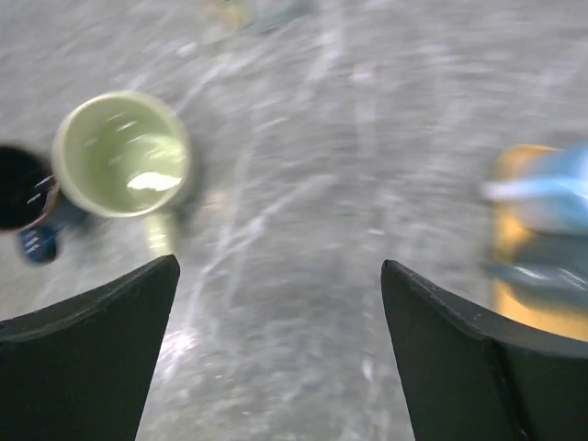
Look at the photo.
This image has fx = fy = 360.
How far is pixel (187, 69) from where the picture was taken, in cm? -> 34.4
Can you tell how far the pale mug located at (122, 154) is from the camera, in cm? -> 33.1
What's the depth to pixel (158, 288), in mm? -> 129
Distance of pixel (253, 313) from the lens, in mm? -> 346
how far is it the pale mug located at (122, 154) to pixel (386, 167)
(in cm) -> 25.7
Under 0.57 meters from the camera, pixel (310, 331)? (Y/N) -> Y
